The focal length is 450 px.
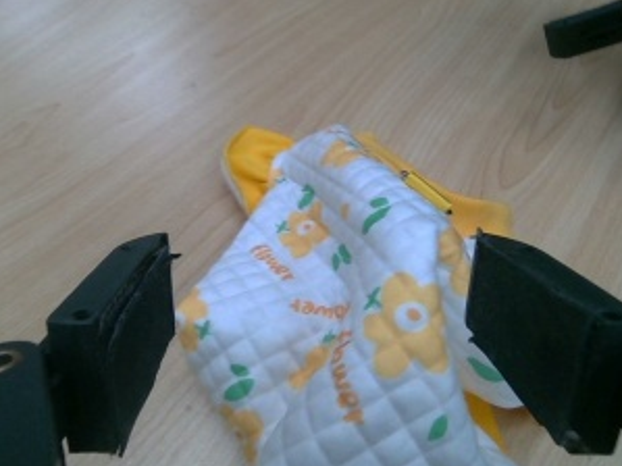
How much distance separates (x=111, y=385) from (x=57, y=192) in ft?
0.758

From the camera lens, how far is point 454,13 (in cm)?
37.9

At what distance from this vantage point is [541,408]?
8.1 cm

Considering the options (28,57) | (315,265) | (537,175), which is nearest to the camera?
(315,265)

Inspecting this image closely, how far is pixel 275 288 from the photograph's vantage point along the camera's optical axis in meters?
0.189

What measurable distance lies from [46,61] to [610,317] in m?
0.381

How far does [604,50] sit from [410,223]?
308mm

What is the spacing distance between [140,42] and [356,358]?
31.5 centimetres

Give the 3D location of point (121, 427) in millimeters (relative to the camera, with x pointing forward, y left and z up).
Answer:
(70, 31, -32)

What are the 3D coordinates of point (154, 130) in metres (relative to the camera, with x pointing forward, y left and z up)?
(0.291, 0.103, 0.068)

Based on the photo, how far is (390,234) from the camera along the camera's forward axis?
151 mm

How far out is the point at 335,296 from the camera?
18.4cm

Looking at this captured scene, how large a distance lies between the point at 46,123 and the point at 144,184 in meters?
0.092

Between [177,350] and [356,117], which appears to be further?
[356,117]

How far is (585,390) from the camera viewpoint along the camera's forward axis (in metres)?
0.072

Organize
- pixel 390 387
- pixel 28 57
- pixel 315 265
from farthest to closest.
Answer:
pixel 28 57 > pixel 315 265 > pixel 390 387

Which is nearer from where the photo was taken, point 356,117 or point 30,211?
point 30,211

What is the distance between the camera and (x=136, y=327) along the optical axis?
0.255 ft

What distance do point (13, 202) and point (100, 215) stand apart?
0.056 meters

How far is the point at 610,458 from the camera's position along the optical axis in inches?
7.82

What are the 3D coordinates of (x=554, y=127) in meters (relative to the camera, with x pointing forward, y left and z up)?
(0.308, -0.158, 0.069)

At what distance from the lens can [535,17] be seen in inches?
14.94
